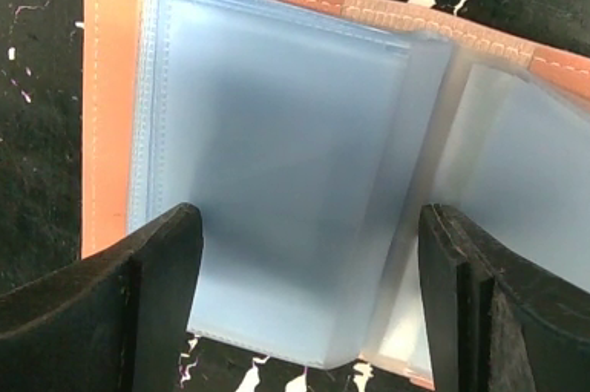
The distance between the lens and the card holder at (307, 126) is 134mm.
